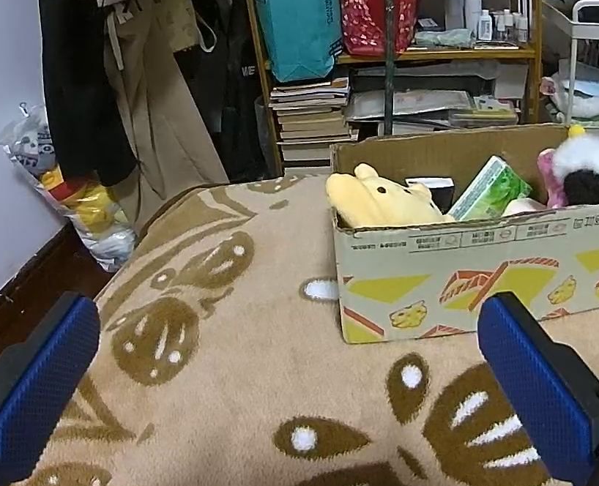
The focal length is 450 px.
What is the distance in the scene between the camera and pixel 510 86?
40.12 inches

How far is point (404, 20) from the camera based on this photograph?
0.920 metres

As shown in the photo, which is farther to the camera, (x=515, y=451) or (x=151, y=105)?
(x=151, y=105)

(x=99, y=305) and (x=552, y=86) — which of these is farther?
(x=552, y=86)

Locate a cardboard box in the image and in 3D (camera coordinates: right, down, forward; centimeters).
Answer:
(487, 274), at (13.4, 2.6, 30.4)

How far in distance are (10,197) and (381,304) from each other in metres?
1.071

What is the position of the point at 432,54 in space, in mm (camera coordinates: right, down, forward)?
(313, -427, 949)

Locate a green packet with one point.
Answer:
(490,190)

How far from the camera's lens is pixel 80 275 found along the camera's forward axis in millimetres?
1250

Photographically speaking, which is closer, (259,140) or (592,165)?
(592,165)

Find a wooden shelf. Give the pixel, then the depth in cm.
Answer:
(442, 54), 94.1 cm

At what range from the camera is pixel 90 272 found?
1.252 metres

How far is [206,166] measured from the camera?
1129mm

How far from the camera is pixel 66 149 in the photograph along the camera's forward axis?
0.933 meters

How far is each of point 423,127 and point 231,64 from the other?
1.739ft

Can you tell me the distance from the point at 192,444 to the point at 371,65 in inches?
37.94

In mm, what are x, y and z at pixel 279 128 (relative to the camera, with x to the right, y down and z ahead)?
(-52, -293, 1133)

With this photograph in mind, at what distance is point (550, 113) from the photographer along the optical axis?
91.4 centimetres

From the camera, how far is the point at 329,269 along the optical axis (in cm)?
43.0

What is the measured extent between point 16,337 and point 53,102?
648mm

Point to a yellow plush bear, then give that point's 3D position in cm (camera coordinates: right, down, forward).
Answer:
(381, 194), at (5.7, -3.3, 31.1)
